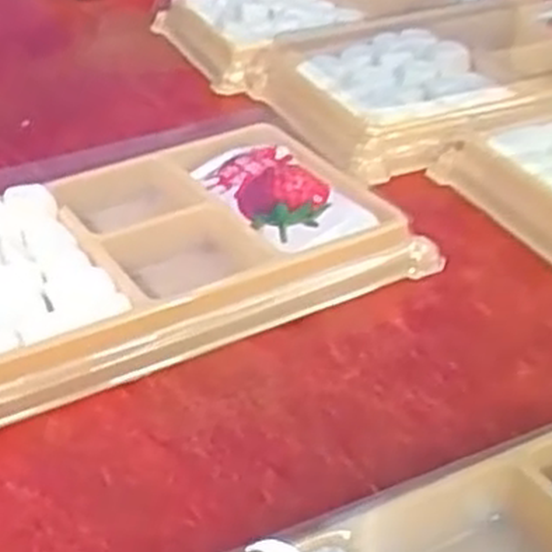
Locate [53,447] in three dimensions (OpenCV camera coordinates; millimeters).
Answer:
(-45, 34, 188)

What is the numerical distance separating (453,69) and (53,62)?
0.156m

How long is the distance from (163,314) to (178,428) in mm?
26

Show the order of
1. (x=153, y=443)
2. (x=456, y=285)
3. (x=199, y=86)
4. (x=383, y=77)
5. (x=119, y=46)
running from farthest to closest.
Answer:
(x=119, y=46) > (x=199, y=86) > (x=383, y=77) > (x=456, y=285) > (x=153, y=443)

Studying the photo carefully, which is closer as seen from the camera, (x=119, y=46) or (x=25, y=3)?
(x=119, y=46)

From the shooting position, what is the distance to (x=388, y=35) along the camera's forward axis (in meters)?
0.334

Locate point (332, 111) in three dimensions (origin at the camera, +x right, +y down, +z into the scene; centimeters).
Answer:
(1.7, -5.0, 29.5)

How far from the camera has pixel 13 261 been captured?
8.67 inches

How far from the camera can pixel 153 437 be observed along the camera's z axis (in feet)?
0.619

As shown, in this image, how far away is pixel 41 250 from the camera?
0.228 meters

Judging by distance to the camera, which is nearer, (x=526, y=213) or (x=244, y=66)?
(x=526, y=213)

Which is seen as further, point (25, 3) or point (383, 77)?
point (25, 3)

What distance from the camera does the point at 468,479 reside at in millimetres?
161

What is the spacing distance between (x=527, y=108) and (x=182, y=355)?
13.6 cm

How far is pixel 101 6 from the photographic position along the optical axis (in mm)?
427

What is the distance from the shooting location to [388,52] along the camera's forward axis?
1.061 ft

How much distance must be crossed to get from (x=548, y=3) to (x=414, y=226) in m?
0.165

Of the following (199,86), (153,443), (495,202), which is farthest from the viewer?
(199,86)

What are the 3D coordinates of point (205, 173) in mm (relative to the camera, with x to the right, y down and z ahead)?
(-19, -28, 264)

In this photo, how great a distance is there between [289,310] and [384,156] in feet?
0.245

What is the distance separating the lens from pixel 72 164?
0.851 feet

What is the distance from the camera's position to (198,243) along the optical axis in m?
0.240

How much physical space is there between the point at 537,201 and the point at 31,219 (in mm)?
127
